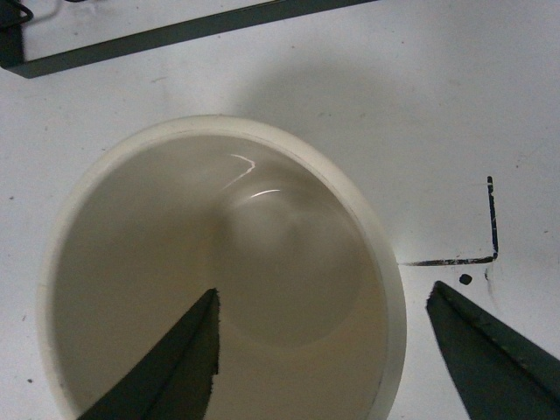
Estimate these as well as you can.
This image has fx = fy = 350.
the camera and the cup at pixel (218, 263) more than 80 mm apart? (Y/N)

Y

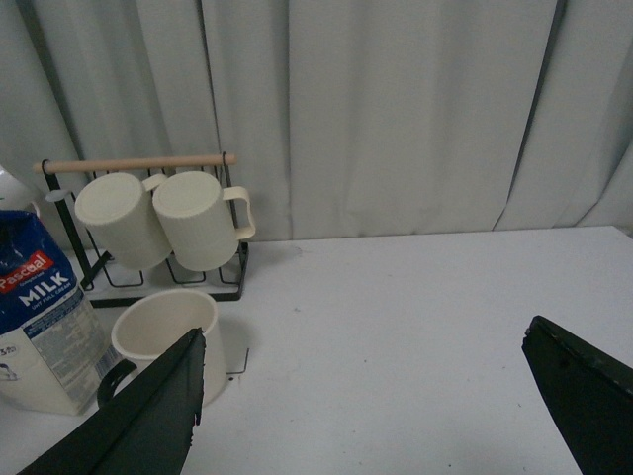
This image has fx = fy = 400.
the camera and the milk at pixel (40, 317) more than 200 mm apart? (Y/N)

Y

